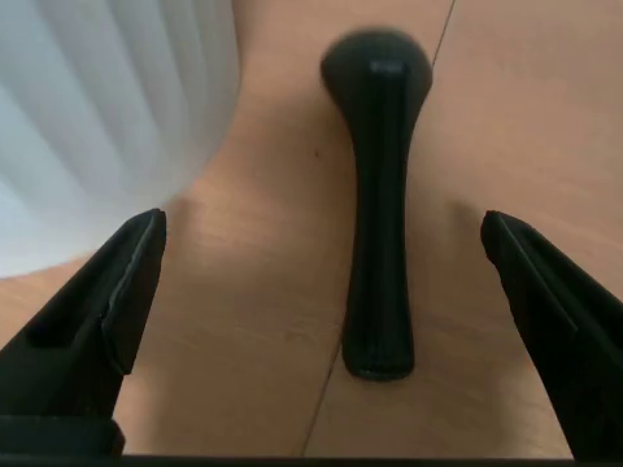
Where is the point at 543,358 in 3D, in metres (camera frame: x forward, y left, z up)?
(0.096, -0.052, -0.028)

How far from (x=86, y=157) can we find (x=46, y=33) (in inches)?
1.38

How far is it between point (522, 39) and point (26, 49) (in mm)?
195

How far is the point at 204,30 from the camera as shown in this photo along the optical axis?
0.412 feet

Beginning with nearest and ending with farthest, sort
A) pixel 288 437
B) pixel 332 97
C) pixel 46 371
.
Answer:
pixel 46 371 < pixel 288 437 < pixel 332 97

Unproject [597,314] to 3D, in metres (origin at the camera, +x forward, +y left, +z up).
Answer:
(0.086, -0.057, -0.016)

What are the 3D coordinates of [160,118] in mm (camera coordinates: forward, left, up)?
(124, 45, 34)

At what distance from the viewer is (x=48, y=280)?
0.134 m

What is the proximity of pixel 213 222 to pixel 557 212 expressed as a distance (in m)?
0.122

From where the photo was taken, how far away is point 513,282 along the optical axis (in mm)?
111

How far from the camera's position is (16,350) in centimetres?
7.2

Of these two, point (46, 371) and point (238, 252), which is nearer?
point (46, 371)

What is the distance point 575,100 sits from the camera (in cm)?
18.0

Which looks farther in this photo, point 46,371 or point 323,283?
point 323,283

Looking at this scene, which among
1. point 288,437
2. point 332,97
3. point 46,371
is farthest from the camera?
point 332,97

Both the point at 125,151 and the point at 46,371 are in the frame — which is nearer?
the point at 46,371

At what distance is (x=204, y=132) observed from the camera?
0.145 m

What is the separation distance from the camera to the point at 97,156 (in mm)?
114

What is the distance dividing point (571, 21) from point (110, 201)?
0.215 m

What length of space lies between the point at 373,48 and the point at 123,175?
10.0 cm

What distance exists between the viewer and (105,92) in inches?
4.06

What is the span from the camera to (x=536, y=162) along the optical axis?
0.165 meters
